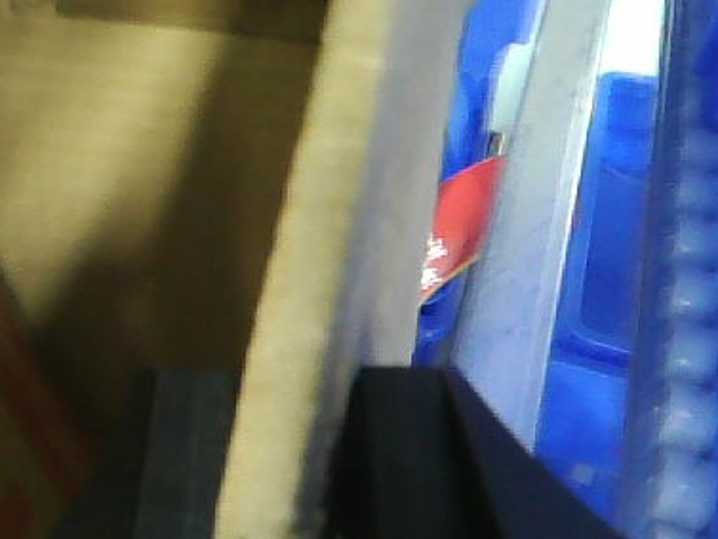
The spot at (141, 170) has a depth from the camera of 272 mm.
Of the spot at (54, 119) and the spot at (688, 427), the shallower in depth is the spot at (54, 119).
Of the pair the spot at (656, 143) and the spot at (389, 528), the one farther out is the spot at (656, 143).
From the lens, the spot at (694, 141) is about 523 mm away.
